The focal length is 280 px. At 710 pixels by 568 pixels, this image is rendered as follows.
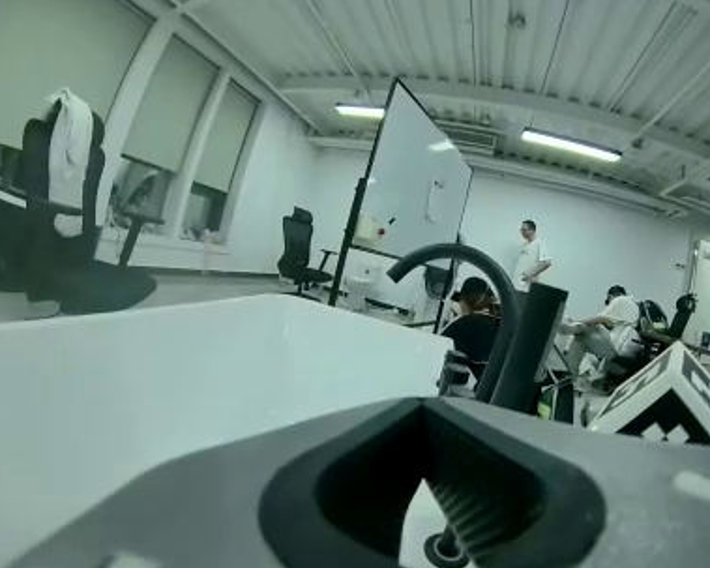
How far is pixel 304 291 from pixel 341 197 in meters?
1.71

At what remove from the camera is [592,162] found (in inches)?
105.48

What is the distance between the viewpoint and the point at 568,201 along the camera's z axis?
311.3 centimetres

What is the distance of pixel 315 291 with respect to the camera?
4312mm

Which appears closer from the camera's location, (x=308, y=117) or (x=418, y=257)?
(x=418, y=257)

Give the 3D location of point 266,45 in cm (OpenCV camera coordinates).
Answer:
(-114.2, -265.5, 261.9)

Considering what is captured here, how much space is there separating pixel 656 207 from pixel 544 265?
1955 millimetres

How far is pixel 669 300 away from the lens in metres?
2.57

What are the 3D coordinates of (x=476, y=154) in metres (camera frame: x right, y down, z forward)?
(1.623, -1.780, 3.364)

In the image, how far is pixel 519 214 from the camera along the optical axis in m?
3.41

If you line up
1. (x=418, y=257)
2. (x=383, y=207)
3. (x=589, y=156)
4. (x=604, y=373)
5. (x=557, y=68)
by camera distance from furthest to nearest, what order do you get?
(x=589, y=156)
(x=604, y=373)
(x=557, y=68)
(x=383, y=207)
(x=418, y=257)

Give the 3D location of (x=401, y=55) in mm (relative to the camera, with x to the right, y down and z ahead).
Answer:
(372, -2279, 2276)

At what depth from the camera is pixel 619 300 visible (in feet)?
6.17

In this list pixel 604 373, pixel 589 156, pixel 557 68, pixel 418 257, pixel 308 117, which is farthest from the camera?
pixel 308 117

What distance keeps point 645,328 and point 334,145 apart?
4629mm

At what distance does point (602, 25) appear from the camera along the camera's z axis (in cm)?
101.0

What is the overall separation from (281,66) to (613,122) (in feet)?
12.74

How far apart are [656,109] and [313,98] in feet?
13.47

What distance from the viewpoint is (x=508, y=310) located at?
31.4 cm

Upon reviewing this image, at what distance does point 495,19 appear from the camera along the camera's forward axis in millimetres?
1445

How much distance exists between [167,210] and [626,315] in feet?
15.81

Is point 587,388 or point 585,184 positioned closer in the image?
point 587,388

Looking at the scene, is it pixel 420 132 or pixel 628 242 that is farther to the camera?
pixel 628 242
